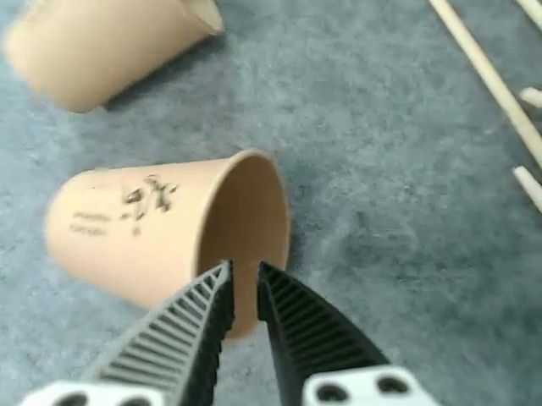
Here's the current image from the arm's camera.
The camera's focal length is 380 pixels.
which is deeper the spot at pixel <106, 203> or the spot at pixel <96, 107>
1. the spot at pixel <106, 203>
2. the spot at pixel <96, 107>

2. the spot at pixel <96, 107>

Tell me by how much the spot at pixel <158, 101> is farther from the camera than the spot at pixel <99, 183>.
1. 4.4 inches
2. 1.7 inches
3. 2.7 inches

2. 1.7 inches

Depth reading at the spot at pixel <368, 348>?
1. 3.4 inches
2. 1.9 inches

1. 3.4 inches

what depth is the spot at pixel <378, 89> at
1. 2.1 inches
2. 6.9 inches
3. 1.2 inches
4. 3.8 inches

2. 6.9 inches

